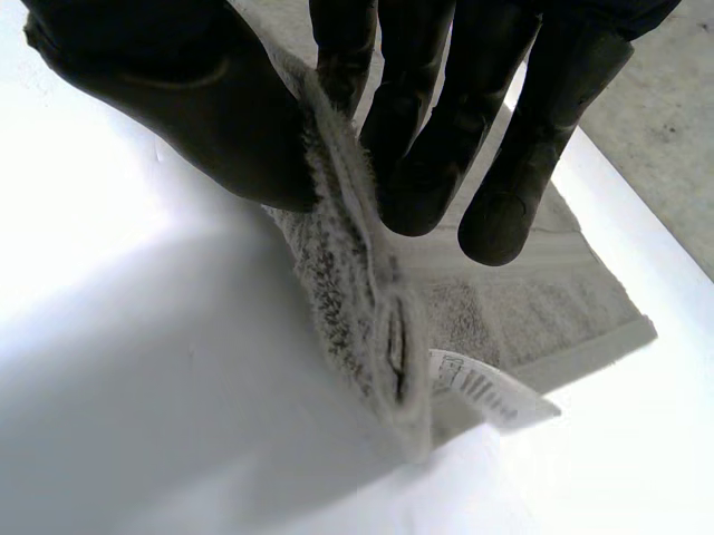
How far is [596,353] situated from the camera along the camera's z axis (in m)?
0.304

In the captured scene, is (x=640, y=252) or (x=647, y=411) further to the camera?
(x=640, y=252)

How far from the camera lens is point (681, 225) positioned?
576 millimetres

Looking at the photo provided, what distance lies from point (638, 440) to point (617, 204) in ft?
1.142

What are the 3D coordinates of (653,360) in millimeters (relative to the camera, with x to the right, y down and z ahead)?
(232, 75, 337)

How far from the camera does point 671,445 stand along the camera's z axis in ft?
0.942

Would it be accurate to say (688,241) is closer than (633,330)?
No

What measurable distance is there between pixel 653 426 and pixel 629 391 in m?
0.025

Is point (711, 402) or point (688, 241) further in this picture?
point (688, 241)

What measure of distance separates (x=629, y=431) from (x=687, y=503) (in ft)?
0.163

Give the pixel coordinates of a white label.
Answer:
(491, 390)

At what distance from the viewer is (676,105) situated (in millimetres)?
551

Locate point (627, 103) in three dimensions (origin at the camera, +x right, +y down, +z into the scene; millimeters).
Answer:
(369, -217, 586)

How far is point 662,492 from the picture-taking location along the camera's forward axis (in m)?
0.257

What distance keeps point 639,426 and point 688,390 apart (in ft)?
0.324

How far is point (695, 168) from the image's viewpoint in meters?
0.553

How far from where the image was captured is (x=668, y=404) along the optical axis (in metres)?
0.313

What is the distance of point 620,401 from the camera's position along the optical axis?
0.284 meters
